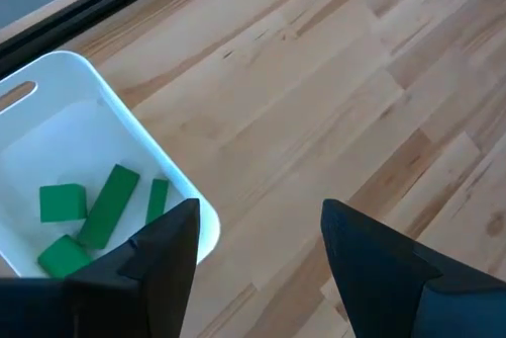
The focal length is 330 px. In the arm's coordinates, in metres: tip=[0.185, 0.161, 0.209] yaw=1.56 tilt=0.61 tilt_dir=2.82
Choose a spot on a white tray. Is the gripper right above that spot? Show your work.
White tray: at (69, 132)
Where the gripper would land: (211, 226)
Offset right in the image ~ -0.130 m
Offset up in the image ~ 0.091 m
Image right, in the arm's axes = (cos(yaw), sin(yaw)) = (cos(1.56), sin(1.56)) = (0.011, 1.000)
Image up, in the arm's axes = (-sin(yaw), cos(yaw)) = (-1.000, 0.011)
Move = offset right * image right + offset up * image up = -0.130 * (0.011, 1.000) + 0.091 * (-1.000, 0.011) = (-0.092, -0.129) m
Target = tip + move = (0.185, 0.161) + (-0.092, -0.129) = (0.093, 0.032) m
Distance to move = sqrt((-0.092)**2 + (-0.129)**2) = 0.158 m
Lined up (within 0.02 m)? 0.158 >= 0.02, so no
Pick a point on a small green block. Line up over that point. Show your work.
Small green block: at (65, 257)
Where the gripper would land: (211, 226)
Offset right in the image ~ -0.116 m
Offset up in the image ~ -0.024 m
Image right, in the arm's axes = (cos(yaw), sin(yaw)) = (cos(1.56), sin(1.56)) = (0.011, 1.000)
Image up, in the arm's axes = (-sin(yaw), cos(yaw)) = (-1.000, 0.011)
Move = offset right * image right + offset up * image up = -0.116 * (0.011, 1.000) + (-0.024) * (-1.000, 0.011) = (0.023, -0.116) m
Target = tip + move = (0.185, 0.161) + (0.023, -0.116) = (0.208, 0.045) m
Distance to move = sqrt(0.023**2 + (-0.116)**2) = 0.118 m
Lined up before moving (within 0.02 m)? 0.118 >= 0.02, so no
